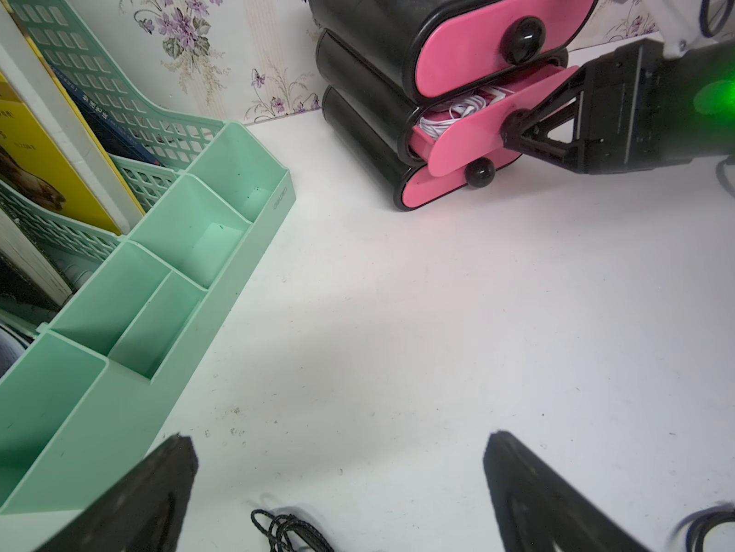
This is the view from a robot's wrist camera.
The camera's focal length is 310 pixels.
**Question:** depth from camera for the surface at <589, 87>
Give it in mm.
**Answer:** 217 mm

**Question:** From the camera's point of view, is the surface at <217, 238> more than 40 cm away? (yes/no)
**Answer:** no

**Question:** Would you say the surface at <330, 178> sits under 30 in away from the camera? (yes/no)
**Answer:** yes

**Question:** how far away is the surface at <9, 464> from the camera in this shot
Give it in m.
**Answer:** 0.187 m

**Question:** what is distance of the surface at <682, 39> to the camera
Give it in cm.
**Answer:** 20.6 cm

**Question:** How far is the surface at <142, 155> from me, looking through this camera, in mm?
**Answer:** 327 mm

